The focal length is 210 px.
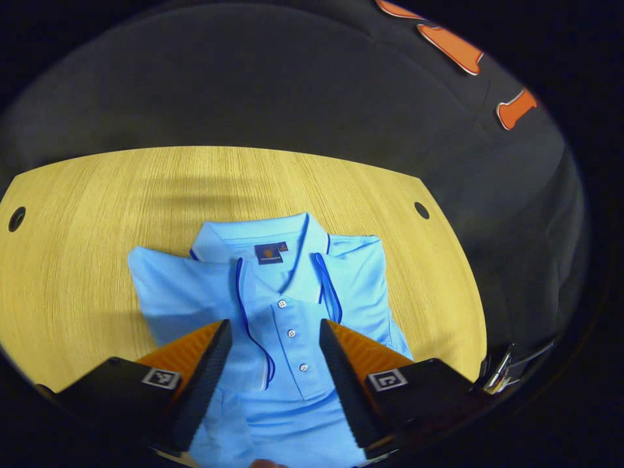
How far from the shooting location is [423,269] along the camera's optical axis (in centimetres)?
34.4

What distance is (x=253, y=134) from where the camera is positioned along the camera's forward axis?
0.29 m

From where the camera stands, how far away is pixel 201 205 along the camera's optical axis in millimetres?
246

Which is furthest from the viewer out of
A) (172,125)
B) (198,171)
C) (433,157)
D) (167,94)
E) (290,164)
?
(433,157)

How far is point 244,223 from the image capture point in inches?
9.86

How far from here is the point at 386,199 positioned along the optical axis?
1.403 ft

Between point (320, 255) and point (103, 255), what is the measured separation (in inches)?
10.64

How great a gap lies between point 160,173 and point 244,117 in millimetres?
162

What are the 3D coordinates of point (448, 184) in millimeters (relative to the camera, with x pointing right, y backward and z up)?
(499, -608, 195)

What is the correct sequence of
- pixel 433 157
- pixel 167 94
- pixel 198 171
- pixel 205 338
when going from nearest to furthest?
pixel 205 338 < pixel 167 94 < pixel 198 171 < pixel 433 157

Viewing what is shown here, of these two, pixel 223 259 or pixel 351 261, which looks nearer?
pixel 223 259

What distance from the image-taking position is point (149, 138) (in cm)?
21.6

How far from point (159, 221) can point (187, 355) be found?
199 millimetres

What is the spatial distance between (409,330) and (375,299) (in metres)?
0.09

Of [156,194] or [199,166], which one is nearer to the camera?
[156,194]

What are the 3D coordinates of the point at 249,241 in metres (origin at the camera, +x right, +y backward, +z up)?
(-0.074, -0.238, -0.010)

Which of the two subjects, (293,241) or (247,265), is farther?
(293,241)

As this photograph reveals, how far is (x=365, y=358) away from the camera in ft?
0.31

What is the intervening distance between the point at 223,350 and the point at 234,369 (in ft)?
0.19

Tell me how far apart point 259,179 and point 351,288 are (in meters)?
0.23

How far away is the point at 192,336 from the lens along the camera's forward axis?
0.349ft

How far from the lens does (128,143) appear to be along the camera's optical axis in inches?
7.93

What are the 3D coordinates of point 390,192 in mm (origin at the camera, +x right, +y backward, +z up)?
(188, -456, 110)
